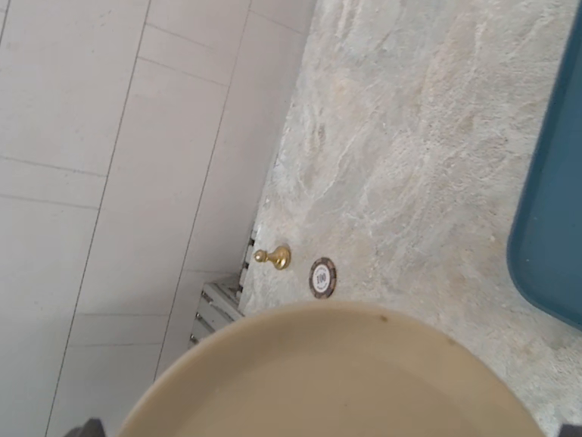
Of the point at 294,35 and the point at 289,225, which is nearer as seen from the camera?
the point at 289,225

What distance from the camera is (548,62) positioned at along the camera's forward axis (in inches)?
14.14

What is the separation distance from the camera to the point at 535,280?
1.164 feet

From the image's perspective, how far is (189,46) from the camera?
2.007 ft

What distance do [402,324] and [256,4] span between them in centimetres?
61.4

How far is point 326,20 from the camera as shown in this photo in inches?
23.00

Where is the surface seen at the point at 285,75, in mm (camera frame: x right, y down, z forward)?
(-6, -185, 687)

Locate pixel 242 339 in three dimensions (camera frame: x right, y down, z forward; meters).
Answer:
(-0.008, 0.019, 0.093)

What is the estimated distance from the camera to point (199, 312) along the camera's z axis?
725mm

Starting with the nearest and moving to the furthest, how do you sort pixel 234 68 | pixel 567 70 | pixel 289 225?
1. pixel 567 70
2. pixel 289 225
3. pixel 234 68

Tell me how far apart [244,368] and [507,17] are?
0.392 meters

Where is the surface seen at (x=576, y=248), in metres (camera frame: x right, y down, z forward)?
(0.193, 0.018, 0.332)

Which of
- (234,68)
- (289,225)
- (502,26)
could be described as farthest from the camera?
(234,68)

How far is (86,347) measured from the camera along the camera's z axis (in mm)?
663

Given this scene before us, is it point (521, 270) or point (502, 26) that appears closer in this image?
point (521, 270)

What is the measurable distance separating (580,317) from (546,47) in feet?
0.602

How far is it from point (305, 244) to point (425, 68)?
22.4 cm

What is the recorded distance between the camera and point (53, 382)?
2.151 feet

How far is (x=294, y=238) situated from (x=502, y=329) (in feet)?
0.886

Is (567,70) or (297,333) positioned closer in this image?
(297,333)

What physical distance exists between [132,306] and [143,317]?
2.2 centimetres

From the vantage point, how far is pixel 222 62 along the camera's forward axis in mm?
637

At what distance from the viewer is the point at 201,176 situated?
0.670 meters
